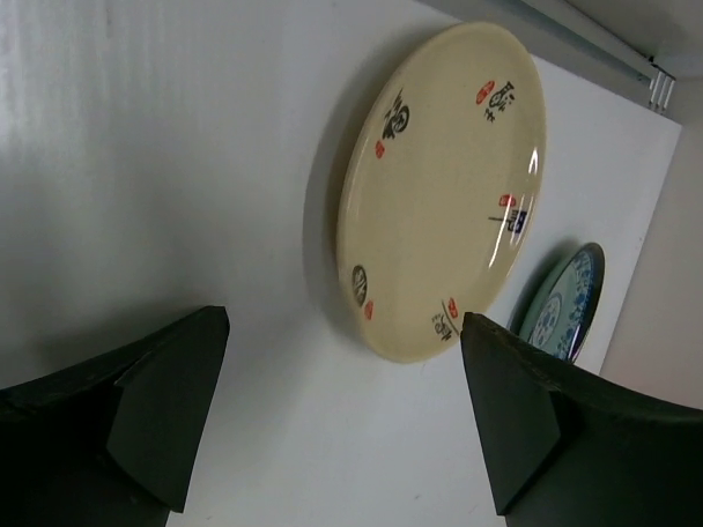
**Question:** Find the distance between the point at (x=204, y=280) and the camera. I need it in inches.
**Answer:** 6 inches

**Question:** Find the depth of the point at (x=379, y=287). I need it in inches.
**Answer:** 8 inches

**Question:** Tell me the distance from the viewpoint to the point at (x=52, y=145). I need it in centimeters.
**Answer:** 11 centimeters

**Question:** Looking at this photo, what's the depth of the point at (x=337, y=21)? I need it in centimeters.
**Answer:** 15 centimeters

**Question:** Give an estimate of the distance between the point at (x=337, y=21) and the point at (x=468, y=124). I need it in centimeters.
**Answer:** 9 centimeters

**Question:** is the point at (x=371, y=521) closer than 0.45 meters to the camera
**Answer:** Yes

